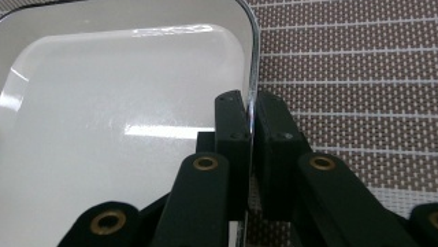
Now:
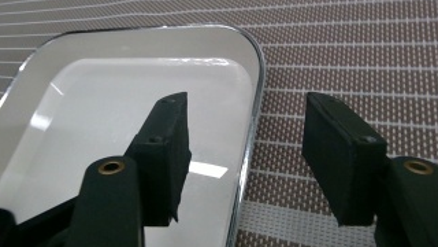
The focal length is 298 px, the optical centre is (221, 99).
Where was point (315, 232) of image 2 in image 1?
hidden
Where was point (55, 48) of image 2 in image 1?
[10, 27]
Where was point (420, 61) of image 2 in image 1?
[423, 12]
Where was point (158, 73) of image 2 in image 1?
[135, 47]
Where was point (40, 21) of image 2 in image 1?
out of view
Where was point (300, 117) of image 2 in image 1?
[299, 83]
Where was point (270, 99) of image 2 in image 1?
[265, 66]
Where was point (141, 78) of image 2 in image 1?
[117, 54]
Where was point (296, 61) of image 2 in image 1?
[289, 21]
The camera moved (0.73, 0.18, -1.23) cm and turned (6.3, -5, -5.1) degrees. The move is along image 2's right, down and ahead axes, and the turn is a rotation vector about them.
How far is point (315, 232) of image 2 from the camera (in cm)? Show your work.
Match in image 1: hidden, so can't triangulate
Depth: about 10.3 cm
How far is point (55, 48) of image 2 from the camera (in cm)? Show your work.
Match in image 1: (10, 27)
Lens distortion: small
With the camera's turn undone = (10, 27) rotated by (-6.3, 5, 5.1) degrees = (56, 48)
Disparity in x = 56 - 55 = 1 px, too small to triangulate
Depth: about 18.1 cm
